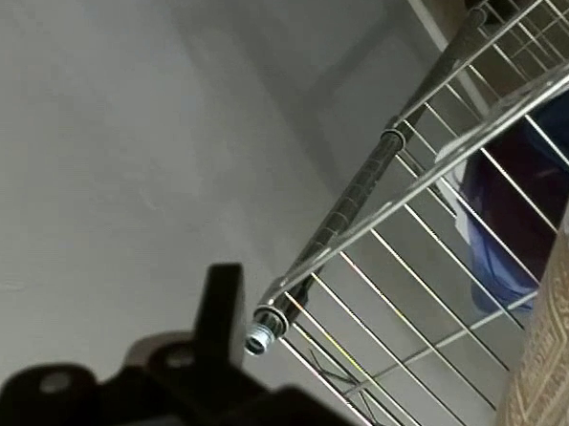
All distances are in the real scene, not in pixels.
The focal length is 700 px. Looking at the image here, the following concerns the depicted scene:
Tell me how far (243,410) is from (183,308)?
20.95 inches

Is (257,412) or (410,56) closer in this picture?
(257,412)

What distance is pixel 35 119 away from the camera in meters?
0.58

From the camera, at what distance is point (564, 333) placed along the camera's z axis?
30.2 cm

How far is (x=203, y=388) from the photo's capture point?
10.8cm

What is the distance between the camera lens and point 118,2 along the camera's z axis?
28.14 inches

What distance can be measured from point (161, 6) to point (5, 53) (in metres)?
0.22

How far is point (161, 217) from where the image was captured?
64.2 cm

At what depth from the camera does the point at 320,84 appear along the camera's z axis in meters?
0.96

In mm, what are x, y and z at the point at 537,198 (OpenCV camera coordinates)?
(214, -12, 585)

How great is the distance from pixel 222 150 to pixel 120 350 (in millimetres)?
265

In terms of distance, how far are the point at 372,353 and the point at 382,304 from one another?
6.9cm

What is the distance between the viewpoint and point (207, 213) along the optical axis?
27.16 inches

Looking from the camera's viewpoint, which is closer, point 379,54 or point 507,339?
point 507,339

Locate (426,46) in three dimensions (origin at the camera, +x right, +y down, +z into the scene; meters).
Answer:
(0.264, -0.311, 1.308)

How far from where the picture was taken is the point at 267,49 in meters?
0.89

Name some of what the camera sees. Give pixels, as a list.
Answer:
- metal rack (400,200)
